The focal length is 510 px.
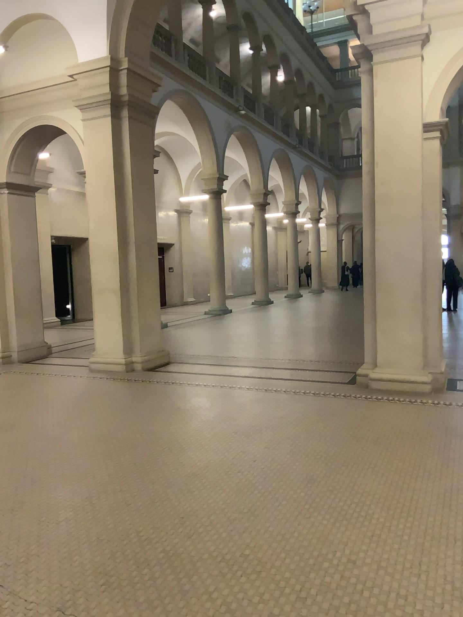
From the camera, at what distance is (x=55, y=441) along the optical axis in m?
4.64

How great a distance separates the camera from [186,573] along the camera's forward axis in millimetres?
2615

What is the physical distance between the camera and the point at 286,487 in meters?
3.59

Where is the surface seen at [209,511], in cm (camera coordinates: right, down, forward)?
(-13, 134, 327)

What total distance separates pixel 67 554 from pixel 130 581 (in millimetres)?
470

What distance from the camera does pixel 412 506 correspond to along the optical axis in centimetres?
324

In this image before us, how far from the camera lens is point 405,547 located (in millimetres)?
2787

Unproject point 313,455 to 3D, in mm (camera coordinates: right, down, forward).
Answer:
(673, 1249, 4145)

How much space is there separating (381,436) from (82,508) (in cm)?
258

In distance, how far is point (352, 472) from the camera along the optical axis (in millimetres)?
3787

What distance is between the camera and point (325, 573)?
2.57m

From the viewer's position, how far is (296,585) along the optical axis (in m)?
2.49

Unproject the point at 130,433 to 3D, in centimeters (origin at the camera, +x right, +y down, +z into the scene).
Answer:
(-94, 124, 480)

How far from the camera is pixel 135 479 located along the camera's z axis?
3.79 metres
